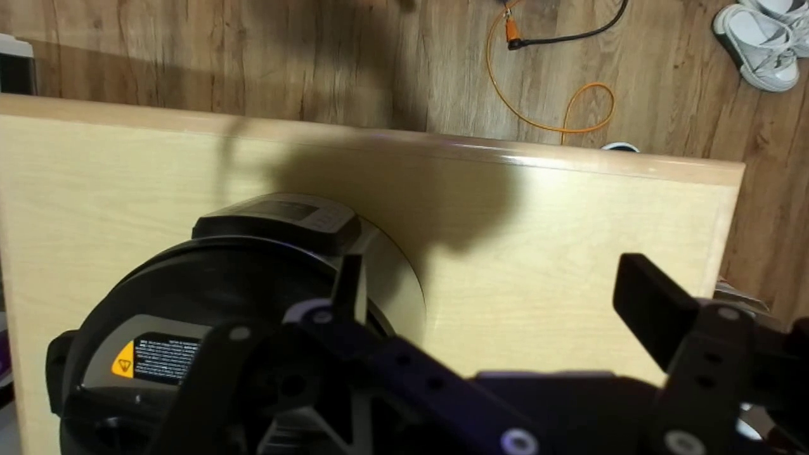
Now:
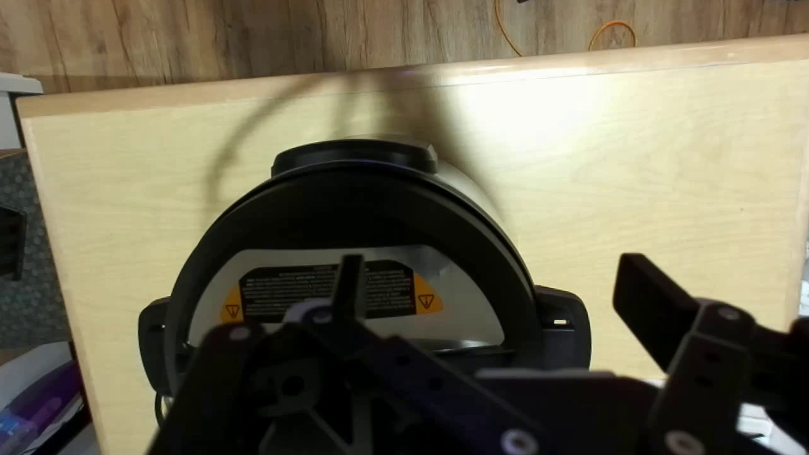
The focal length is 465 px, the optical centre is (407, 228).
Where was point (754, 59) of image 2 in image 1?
[672, 176]
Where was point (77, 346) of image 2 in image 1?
[10, 333]
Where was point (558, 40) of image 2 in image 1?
[541, 91]
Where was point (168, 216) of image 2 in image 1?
[115, 228]
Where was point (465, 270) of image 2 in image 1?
hidden
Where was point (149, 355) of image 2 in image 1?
[52, 383]
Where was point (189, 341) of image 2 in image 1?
[83, 384]
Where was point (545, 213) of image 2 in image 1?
[467, 283]
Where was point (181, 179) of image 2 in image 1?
[131, 195]
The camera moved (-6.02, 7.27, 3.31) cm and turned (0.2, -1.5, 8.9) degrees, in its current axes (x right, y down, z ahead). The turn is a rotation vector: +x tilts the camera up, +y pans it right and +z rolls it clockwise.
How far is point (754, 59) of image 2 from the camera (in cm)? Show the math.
Same point in image 1: (672, 176)
Lens distortion: small
Corrected for the turn = (672, 176) rotated by (-0.2, 1.5, -8.9) degrees = (677, 135)
Parallax in x = 677 - 754 = -77 px
Pixels from centre = 677 - 407 = 270 px
Depth = (focal length * move right - pixels from centre * move ahead) / parallax = (465 * (-6.02) - 270 * 3.31) / (-77) = (-2799.3 - 893.7) / (-77) = -3693 / (-77) = 48.0 cm
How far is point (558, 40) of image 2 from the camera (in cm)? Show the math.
Same point in image 1: (541, 91)
Lens distortion: small
Corrected for the turn = (541, 91) rotated by (-0.2, 1.5, -8.9) degrees = (531, 72)
Parallax in y = 72 - 40 = 32 px
Pixels from centre = 72 - 228 = -156 px
Depth = (focal length * move down - pixels from centre * move ahead) / parallax = (465 * 7.27 - (-156) * 3.31) / 32 = (3380.55 - (-516.36)) / 32 = 3896.91 / 32 = 121.8 cm
